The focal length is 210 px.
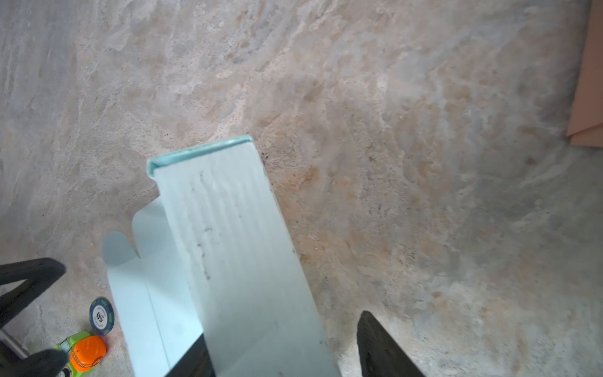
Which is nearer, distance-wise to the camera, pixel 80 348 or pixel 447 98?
pixel 447 98

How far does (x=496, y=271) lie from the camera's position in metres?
0.133

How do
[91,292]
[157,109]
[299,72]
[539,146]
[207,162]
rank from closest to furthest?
[207,162] < [539,146] < [299,72] < [157,109] < [91,292]

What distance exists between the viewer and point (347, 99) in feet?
0.532

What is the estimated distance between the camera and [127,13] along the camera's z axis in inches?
9.46

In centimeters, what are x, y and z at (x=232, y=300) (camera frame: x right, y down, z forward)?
(-2.0, 3.1, 7.3)

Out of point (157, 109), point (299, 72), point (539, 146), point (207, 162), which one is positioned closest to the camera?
point (207, 162)

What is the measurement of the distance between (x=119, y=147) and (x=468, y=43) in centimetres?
33.3

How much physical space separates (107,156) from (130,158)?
0.041 meters

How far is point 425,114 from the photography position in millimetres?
145

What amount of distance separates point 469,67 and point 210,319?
19.7cm

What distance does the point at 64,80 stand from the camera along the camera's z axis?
0.279 metres

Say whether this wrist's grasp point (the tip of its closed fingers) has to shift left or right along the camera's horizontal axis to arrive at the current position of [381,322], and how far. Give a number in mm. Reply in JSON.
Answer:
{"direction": "right", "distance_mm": 67}

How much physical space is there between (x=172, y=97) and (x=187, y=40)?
0.178ft

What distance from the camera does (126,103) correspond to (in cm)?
24.1

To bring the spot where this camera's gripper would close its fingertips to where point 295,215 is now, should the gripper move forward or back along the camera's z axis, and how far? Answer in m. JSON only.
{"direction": "forward", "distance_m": 0.081}

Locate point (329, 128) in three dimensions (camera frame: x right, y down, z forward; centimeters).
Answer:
(3.1, -5.4, 16.7)

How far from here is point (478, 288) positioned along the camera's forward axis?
0.445 feet

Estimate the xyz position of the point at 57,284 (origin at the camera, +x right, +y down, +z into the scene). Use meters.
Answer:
(-0.316, 0.102, 0.286)

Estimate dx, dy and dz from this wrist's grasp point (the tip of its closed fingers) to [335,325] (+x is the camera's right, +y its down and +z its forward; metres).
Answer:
(0.037, 0.039, 0.070)

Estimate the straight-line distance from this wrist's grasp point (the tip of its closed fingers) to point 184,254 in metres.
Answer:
0.054

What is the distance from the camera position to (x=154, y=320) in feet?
0.736

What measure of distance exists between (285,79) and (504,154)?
16.1 cm

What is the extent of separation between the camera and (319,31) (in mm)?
169

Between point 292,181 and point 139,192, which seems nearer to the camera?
point 292,181

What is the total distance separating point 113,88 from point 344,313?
33.4 centimetres
